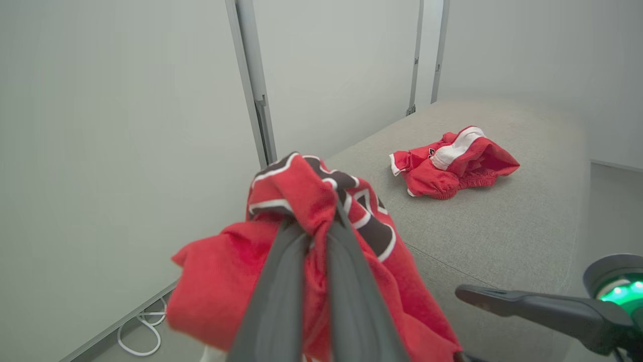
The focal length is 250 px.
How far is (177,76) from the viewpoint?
1.820 feet

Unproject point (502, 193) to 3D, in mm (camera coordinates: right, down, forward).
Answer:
(335, 36, 449)

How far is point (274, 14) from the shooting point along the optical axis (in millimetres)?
683

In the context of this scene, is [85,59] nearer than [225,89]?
Yes

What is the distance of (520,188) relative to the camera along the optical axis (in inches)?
18.00

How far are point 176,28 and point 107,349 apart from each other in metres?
0.82

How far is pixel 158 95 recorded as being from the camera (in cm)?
53.7

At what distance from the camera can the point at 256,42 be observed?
67.3 centimetres

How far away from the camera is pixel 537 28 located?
3.192 ft

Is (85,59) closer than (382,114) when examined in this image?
Yes

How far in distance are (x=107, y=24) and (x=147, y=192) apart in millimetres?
353

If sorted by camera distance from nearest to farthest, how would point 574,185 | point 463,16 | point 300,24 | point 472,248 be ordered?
1. point 472,248
2. point 574,185
3. point 300,24
4. point 463,16

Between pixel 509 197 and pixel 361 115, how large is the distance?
811 mm

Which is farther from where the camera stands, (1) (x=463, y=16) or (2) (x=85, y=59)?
(1) (x=463, y=16)

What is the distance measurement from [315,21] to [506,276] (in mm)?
839

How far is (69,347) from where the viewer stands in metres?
0.52

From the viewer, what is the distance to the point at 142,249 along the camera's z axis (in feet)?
1.96

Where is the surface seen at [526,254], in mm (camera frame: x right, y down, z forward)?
(294, 116, 343)

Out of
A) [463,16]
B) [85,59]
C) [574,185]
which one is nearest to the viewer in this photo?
[85,59]

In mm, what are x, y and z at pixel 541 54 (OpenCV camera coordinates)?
(938, -513, 1003)

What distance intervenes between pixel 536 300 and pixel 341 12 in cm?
98.6

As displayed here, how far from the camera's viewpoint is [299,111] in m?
0.87
